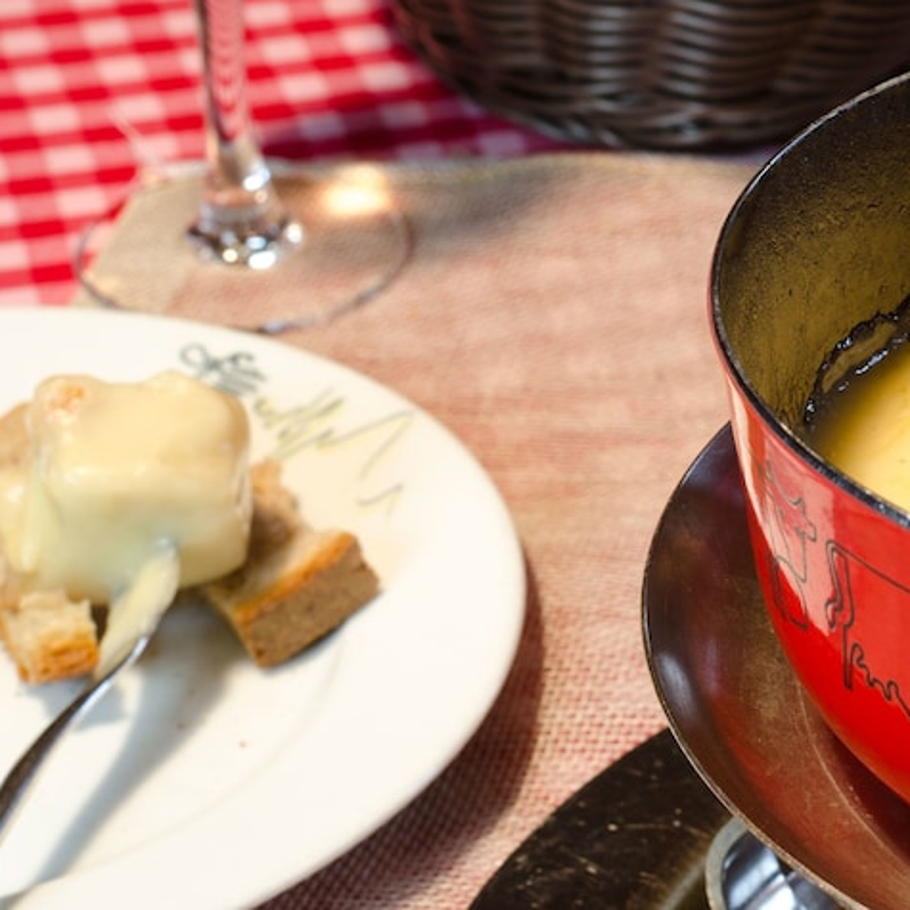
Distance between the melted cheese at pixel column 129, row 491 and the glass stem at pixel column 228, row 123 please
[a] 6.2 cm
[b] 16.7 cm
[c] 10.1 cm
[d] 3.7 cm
b
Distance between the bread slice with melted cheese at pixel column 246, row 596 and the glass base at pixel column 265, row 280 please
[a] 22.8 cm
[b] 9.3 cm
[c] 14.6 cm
c
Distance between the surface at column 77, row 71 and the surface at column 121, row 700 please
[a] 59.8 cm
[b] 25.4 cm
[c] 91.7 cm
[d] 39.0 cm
b
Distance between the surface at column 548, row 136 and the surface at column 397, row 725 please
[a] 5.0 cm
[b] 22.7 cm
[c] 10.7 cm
b
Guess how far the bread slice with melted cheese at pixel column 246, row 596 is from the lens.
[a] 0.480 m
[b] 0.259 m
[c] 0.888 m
a
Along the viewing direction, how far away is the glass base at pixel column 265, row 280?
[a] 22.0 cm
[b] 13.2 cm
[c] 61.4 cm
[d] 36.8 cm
c
